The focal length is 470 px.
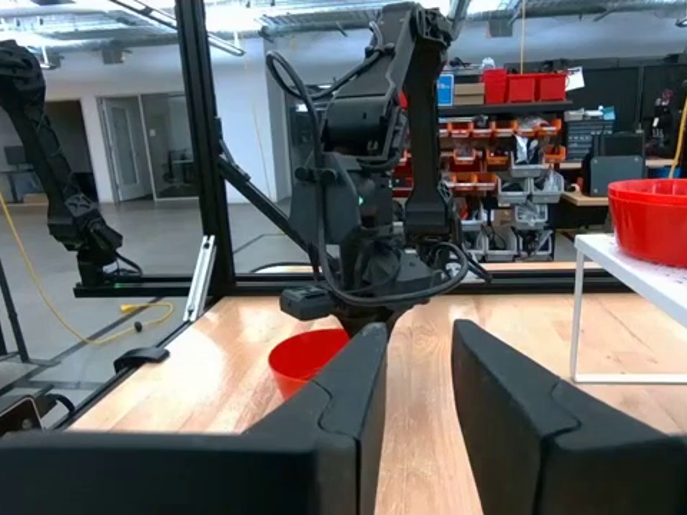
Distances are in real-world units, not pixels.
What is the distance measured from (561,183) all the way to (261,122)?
323.5 cm

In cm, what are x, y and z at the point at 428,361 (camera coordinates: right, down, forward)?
(10.1, 12.2, 53.8)

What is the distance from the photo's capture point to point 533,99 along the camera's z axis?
6.787 ft

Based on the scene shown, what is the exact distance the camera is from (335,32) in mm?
4528

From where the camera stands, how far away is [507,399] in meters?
0.070

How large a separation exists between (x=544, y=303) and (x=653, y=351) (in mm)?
188

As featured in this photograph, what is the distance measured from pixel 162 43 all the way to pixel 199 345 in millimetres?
4769

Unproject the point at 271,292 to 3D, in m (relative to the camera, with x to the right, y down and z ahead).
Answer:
(-0.123, 0.060, 0.804)

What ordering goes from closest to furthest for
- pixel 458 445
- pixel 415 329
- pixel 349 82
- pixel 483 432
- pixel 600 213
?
pixel 483 432, pixel 458 445, pixel 349 82, pixel 415 329, pixel 600 213

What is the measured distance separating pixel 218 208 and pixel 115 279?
251 millimetres

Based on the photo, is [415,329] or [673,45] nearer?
[415,329]

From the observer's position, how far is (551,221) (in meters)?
2.099

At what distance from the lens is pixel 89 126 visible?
4591mm

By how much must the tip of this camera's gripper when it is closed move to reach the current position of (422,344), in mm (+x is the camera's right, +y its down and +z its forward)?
(85, 91, 475)

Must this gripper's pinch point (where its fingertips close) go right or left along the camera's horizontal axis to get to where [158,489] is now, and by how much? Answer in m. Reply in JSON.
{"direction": "left", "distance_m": 0.031}

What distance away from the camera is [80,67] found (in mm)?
4586

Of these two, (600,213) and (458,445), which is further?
(600,213)

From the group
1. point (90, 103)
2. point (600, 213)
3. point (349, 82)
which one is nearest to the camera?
point (349, 82)

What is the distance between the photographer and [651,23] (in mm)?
3726

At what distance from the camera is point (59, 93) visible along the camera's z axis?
460.9 cm

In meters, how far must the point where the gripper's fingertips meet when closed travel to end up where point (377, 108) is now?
0.350

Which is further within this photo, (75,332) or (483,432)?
(75,332)

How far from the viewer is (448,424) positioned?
16.27 inches

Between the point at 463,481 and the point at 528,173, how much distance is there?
1961mm

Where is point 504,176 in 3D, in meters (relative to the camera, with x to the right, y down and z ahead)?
(0.752, -0.377, 2.115)

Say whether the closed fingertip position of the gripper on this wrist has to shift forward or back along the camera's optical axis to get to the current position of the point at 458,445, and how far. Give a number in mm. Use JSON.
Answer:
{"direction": "forward", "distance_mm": 274}

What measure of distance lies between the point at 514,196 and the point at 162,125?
149.62 inches
